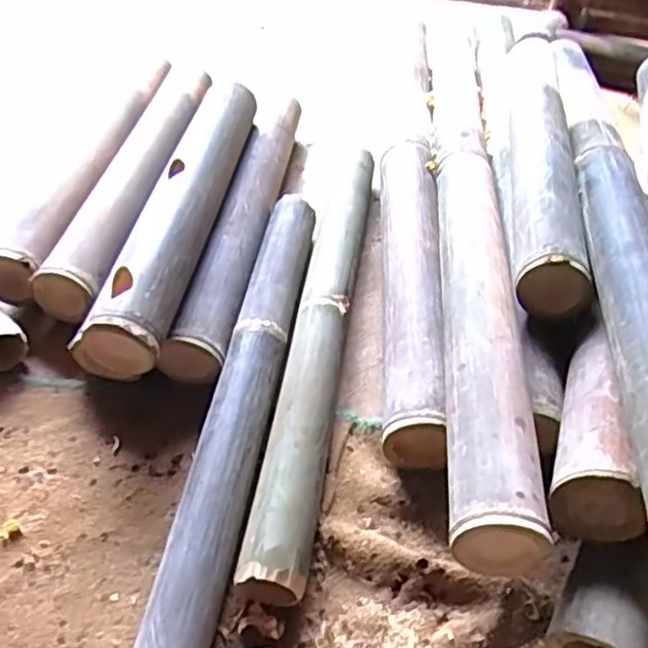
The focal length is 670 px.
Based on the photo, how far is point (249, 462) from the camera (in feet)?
2.030

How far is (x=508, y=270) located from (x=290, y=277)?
0.812ft

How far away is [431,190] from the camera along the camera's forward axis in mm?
859

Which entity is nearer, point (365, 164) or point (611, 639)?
point (611, 639)

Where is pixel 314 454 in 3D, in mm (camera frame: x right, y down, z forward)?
(-9, 120, 617)

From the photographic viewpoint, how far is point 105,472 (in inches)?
26.14

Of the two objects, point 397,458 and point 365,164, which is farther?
point 365,164

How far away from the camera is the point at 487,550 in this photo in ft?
1.611

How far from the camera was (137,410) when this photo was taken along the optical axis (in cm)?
70.8

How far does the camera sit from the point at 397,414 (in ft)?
2.079

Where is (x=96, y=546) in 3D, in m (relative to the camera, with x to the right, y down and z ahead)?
(-0.209, 0.205, 0.611)

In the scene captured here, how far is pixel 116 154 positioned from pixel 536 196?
0.560m

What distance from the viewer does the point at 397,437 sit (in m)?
0.631

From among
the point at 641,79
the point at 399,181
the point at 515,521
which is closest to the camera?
the point at 515,521

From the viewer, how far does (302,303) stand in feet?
2.499

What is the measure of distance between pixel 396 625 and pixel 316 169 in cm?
66.8

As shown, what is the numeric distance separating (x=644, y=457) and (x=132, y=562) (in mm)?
435

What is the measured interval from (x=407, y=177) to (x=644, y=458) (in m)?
0.540

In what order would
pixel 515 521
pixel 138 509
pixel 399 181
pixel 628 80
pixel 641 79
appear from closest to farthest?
pixel 515 521
pixel 138 509
pixel 399 181
pixel 641 79
pixel 628 80

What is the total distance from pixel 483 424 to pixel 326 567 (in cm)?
19.4

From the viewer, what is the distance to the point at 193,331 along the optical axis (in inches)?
27.38

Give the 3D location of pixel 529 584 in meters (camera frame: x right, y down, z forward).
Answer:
(0.175, 0.222, 0.567)

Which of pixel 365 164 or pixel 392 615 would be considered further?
pixel 365 164
